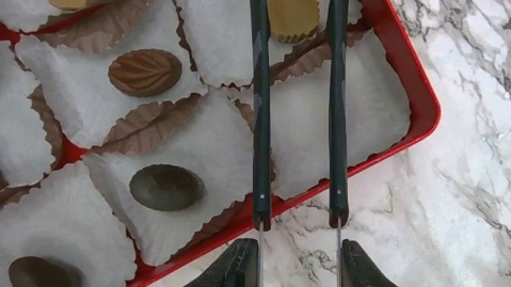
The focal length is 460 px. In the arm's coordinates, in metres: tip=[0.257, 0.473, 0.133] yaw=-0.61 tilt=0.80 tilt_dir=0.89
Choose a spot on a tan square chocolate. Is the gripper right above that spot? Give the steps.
Tan square chocolate: at (293, 12)
Going straight down, the gripper lands at: (293, 207)
Gap right in the picture ≈ 0.001 m
Gap up in the picture ≈ 0.100 m
Picture right, in the arm's axes = (cos(yaw), sin(yaw)) = (cos(-0.61), sin(-0.61)) = (0.820, -0.573)
Picture up, in the arm's axes = (-sin(yaw), cos(yaw)) = (0.573, 0.820)
Move = gap right × picture right + gap up × picture up = 0.001 × (0.820, -0.573) + 0.100 × (0.573, 0.820) = (0.058, 0.081) m
Target = tip + move = (0.257, 0.473) + (0.058, 0.081) = (0.315, 0.554) m
Distance to move = √(0.058² + 0.081²) = 0.100 m
Lined up (within 0.02 m)? 0.100 ≥ 0.02, so no
